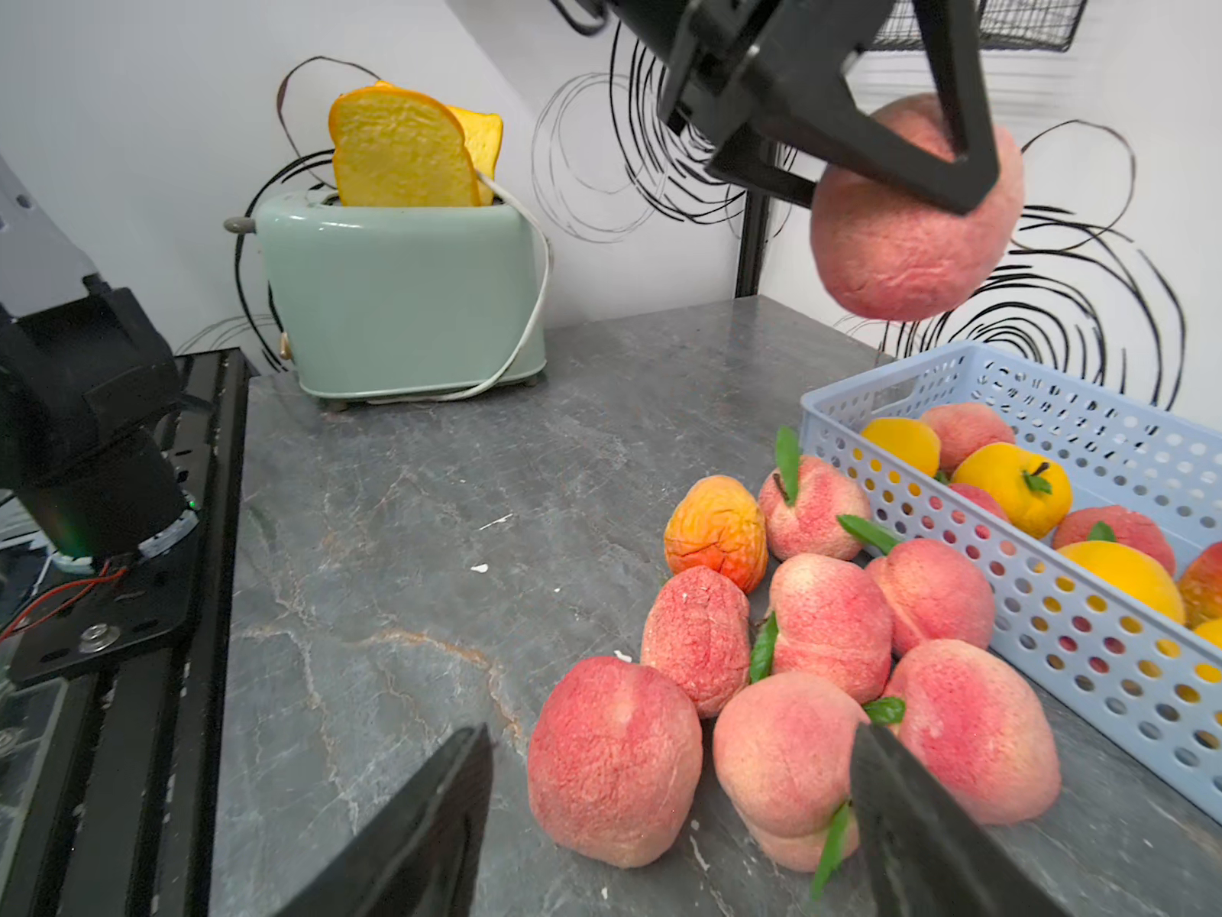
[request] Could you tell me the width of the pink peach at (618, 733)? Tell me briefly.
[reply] The pink peach at (618, 733): about 68 mm.
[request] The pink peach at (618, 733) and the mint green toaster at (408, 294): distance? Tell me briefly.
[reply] About 404 mm, straight-line.
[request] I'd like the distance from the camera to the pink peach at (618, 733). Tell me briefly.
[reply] 196 mm, roughly.
